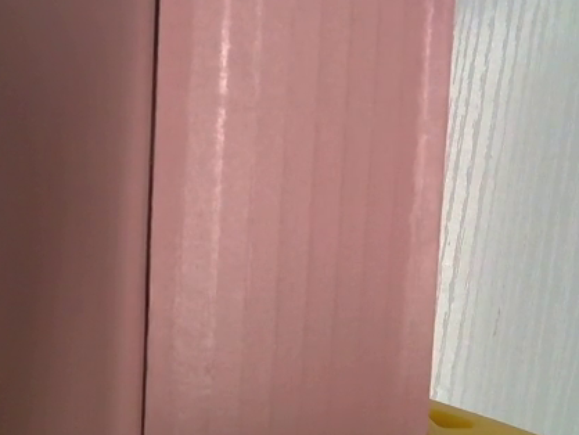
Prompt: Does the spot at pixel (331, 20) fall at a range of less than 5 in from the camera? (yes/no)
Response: yes

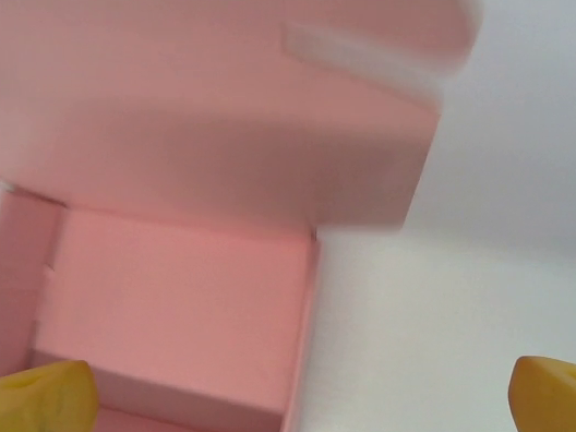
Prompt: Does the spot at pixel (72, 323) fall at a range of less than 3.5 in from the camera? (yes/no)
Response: no

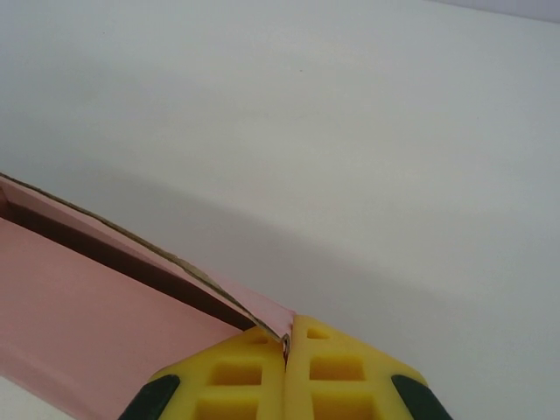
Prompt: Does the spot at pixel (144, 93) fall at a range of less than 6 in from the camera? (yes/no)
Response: no

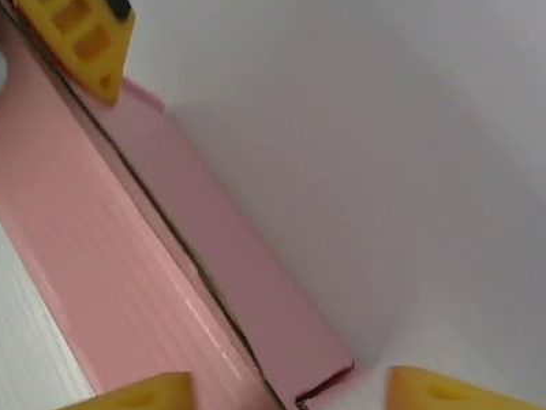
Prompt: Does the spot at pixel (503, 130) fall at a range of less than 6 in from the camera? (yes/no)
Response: no

